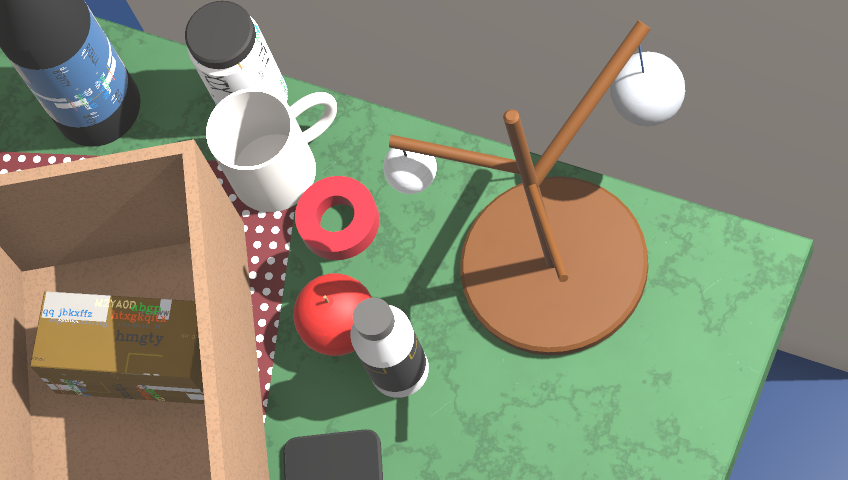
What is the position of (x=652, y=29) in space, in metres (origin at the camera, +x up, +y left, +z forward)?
(0.179, -0.195, 2.011)

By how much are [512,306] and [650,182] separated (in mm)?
504

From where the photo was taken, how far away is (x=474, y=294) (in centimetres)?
188.4

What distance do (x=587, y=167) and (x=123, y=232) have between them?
0.615 m

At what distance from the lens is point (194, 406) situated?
1.898 m

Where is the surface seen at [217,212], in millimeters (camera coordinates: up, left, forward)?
(21, 161, 1844)

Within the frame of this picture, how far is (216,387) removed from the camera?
1720mm

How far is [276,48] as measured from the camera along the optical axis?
2407 mm

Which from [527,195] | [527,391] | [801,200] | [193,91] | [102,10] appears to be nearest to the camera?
[527,195]

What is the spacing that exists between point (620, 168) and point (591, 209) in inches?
17.71

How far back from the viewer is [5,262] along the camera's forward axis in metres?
1.921

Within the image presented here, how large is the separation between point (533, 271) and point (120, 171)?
0.337 m

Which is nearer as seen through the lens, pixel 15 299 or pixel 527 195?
pixel 527 195

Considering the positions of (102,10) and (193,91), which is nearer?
(193,91)

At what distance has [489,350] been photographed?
6.167 ft

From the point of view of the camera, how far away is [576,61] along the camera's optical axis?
84.16 inches

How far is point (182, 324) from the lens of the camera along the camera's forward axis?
72.79 inches
